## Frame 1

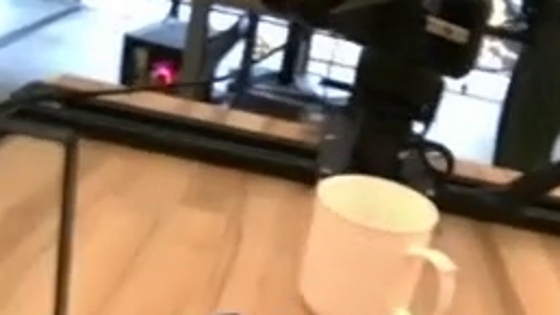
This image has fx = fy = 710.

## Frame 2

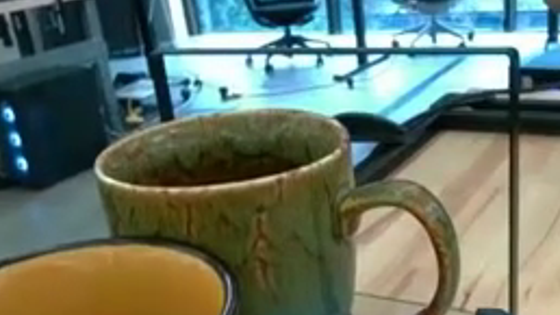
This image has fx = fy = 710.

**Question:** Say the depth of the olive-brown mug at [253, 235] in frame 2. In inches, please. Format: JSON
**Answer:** {"estimate_in": 9.6}

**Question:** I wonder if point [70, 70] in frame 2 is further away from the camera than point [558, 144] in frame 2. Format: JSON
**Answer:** {"estimate": true}

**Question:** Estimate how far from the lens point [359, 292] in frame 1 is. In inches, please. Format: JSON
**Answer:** {"estimate_in": 18.5}

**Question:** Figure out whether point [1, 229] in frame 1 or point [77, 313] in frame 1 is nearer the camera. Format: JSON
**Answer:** {"estimate": "point [77, 313] in frame 1"}

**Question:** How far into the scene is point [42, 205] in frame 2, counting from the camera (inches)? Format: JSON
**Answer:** {"estimate_in": 123.3}

